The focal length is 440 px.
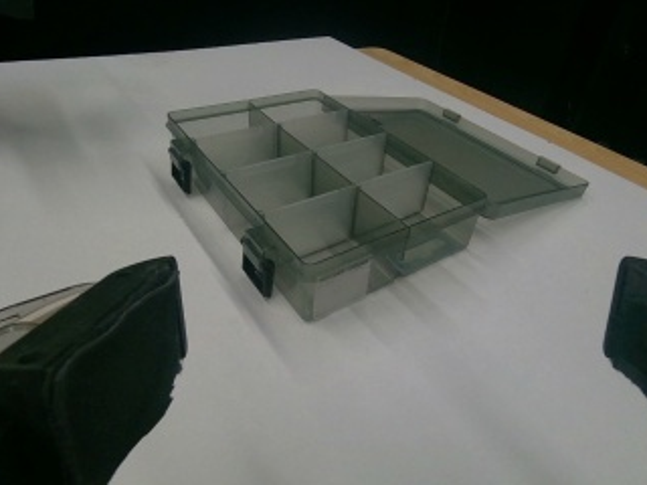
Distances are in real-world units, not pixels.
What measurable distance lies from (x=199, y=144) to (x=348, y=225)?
0.373 ft

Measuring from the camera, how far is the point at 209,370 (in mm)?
208

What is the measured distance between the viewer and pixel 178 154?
0.986 feet

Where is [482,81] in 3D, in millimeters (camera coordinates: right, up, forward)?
(546, 552, 1466)

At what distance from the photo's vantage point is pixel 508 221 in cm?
31.6

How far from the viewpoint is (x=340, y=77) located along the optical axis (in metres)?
0.535

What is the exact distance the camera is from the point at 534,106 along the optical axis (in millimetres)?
1403

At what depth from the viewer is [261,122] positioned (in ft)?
1.116

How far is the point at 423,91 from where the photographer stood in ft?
1.685

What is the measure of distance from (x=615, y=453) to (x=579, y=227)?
18.1 centimetres

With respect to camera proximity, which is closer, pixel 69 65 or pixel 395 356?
pixel 395 356

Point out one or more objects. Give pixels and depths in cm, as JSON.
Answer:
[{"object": "oval case", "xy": [5, 328], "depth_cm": 20.0}, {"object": "box", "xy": [334, 192], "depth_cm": 25.2}]

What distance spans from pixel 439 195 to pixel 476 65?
1.365m

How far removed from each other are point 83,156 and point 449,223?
0.284 m

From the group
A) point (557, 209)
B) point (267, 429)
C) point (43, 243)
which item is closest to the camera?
point (267, 429)

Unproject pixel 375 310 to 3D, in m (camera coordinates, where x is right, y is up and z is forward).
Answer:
(0.029, -0.037, 0.241)

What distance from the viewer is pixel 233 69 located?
528 mm

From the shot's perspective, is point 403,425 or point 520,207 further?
point 520,207
